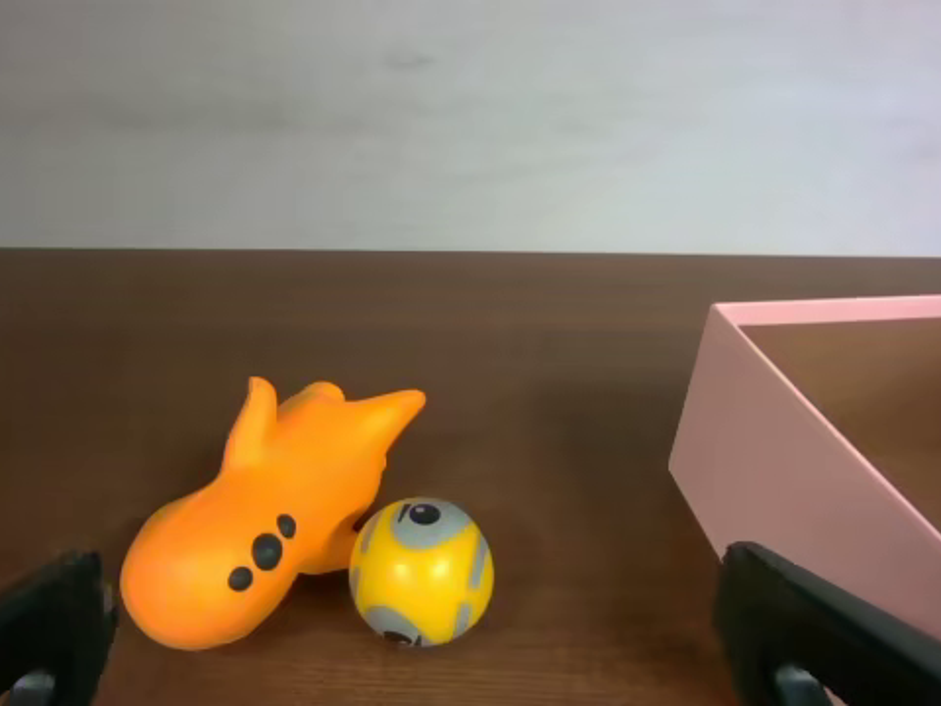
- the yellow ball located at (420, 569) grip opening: 5.6 cm
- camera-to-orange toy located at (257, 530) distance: 24.9 cm
